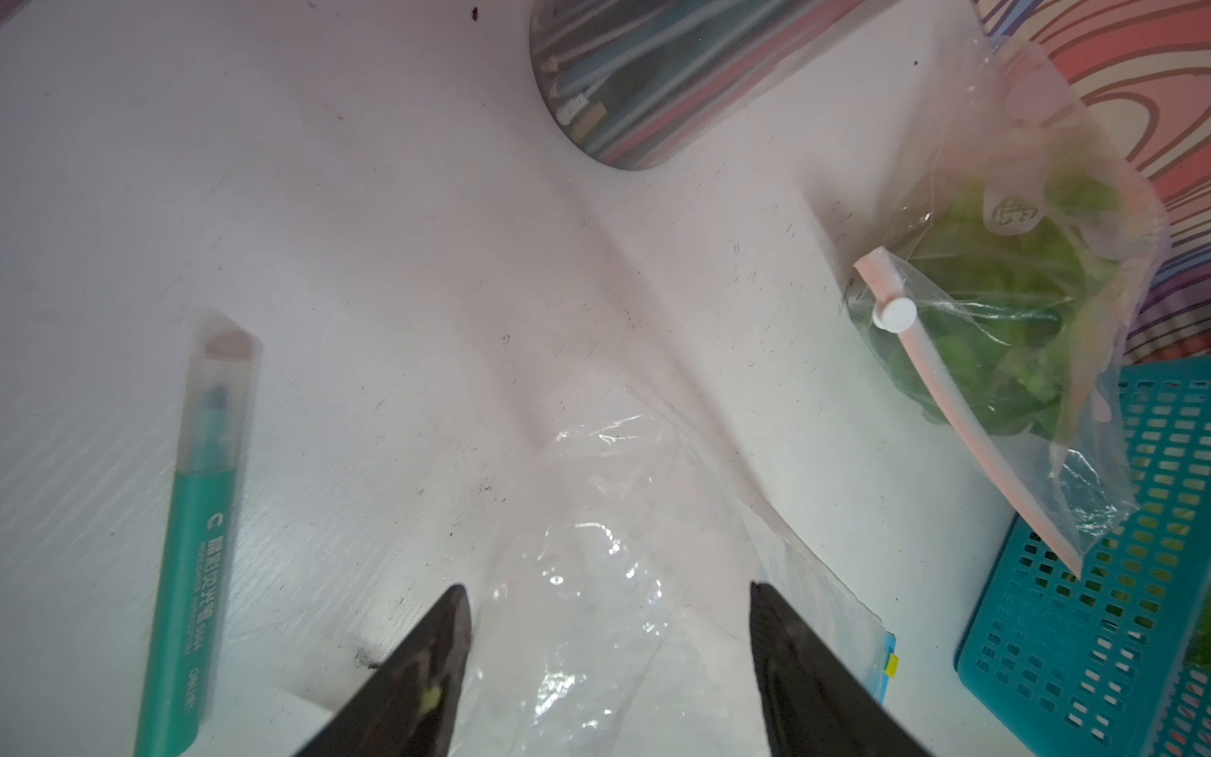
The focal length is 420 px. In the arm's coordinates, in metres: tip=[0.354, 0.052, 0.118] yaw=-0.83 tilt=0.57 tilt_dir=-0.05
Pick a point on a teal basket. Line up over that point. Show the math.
Teal basket: at (1070, 658)
Where the gripper would land: (511, 475)
Gap right in the picture ~ 0.364 m
Gap up in the picture ~ -0.149 m
Picture right, in the arm's axes = (cos(yaw), sin(yaw)) = (cos(-0.83), sin(-0.83)) = (0.675, -0.738)
Picture up, in the arm's axes = (-sin(yaw), cos(yaw)) = (0.738, 0.675)
Move = gap right * picture right + gap up * picture up = 0.364 * (0.675, -0.738) + (-0.149) * (0.738, 0.675) = (0.136, -0.369) m
New position = tip + move = (0.354, 0.052) + (0.136, -0.369) = (0.490, -0.317) m
Length of the move = sqrt(0.136**2 + (-0.369)**2) = 0.393 m
Lined up before the move (within 0.02 m)? 0.393 >= 0.02, so no
